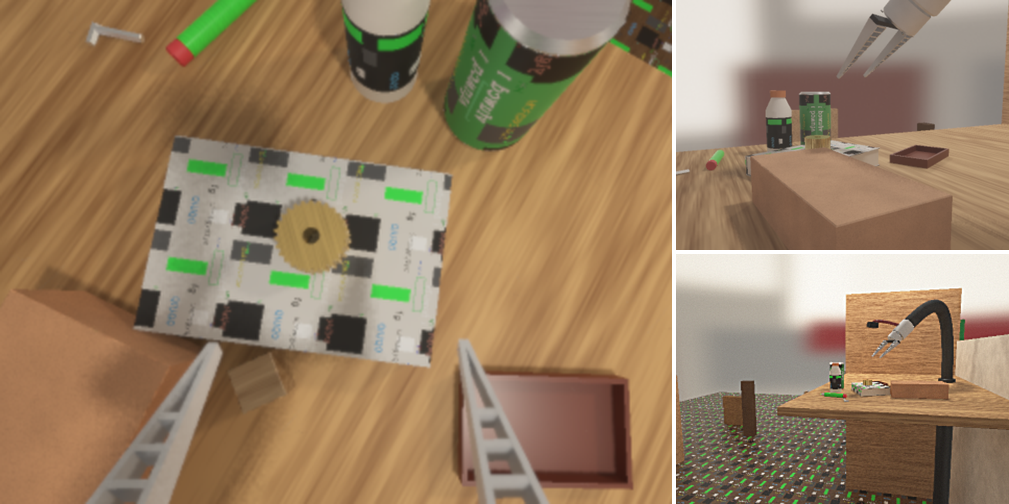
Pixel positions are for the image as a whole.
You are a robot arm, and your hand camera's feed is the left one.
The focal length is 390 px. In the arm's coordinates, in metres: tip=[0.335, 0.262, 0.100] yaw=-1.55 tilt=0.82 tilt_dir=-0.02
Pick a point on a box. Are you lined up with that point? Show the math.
Box: at (18, 472)
Spot straight below the gripper: (358, 323)
Offset right in the image ≈ -0.170 m
Offset up in the image ≈ -0.069 m
Image right, in the arm's axes = (cos(yaw), sin(yaw)) = (cos(-1.55), sin(-1.55)) = (0.021, -1.000)
Image up, in the arm's axes = (-sin(yaw), cos(yaw)) = (1.000, 0.021)
Move = offset right · image right + offset up · image up = -0.170 · (0.021, -1.000) + (-0.069) · (1.000, 0.021) = (-0.073, 0.169) m
Goal = tip + move = (0.335, 0.262) + (-0.073, 0.169) = (0.262, 0.431) m
Length of the move = √((-0.073)² + 0.169²) = 0.184 m
Lined up (within 0.02 m)? 0.184 ≥ 0.02, so no
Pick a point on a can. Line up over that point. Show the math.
Can: at (533, 31)
Spot straight below the gripper: (358, 323)
Offset right in the image ≈ 0.080 m
Offset up in the image ≈ 0.127 m
Image right, in the arm's axes = (cos(yaw), sin(yaw)) = (cos(-1.55), sin(-1.55)) = (0.021, -1.000)
Image up, in the arm's axes = (-sin(yaw), cos(yaw)) = (1.000, 0.021)
Move = offset right · image right + offset up · image up = 0.080 · (0.021, -1.000) + 0.127 · (1.000, 0.021) = (0.129, -0.077) m
Goal = tip + move = (0.335, 0.262) + (0.129, -0.077) = (0.464, 0.185) m
Length of the move = √(0.129² + (-0.077)²) = 0.150 m
Lined up before moving (within 0.02 m)? 0.150 ≥ 0.02, so no
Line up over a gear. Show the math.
Gear: at (300, 231)
Spot straight below the gripper: (358, 323)
Offset right in the image ≈ -0.032 m
Offset up in the image ≈ 0.054 m
Image right, in the arm's axes = (cos(yaw), sin(yaw)) = (cos(-1.55), sin(-1.55)) = (0.021, -1.000)
Image up, in the arm's axes = (-sin(yaw), cos(yaw)) = (1.000, 0.021)
Move = offset right · image right + offset up · image up = -0.032 · (0.021, -1.000) + 0.054 · (1.000, 0.021) = (0.053, 0.033) m
Goal = tip + move = (0.335, 0.262) + (0.053, 0.033) = (0.388, 0.295) m
Length of the move = √(0.053² + 0.033²) = 0.062 m
Lined up before moving (within 0.02 m)? 0.062 ≥ 0.02, so no
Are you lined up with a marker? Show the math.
Marker: at (223, 13)
Spot straight below the gripper: (358, 323)
Offset right in the image ≈ -0.095 m
Offset up in the image ≈ 0.218 m
Image right, in the arm's axes = (cos(yaw), sin(yaw)) = (cos(-1.55), sin(-1.55)) = (0.021, -1.000)
Image up, in the arm's axes = (-sin(yaw), cos(yaw)) = (1.000, 0.021)
Move = offset right · image right + offset up · image up = -0.095 · (0.021, -1.000) + 0.218 · (1.000, 0.021) = (0.216, 0.100) m
Goal = tip + move = (0.335, 0.262) + (0.216, 0.100) = (0.551, 0.362) m
Length of the move = √(0.216² + 0.100²) = 0.238 m
Lined up (within 0.02 m)? 0.238 ≥ 0.02, so no
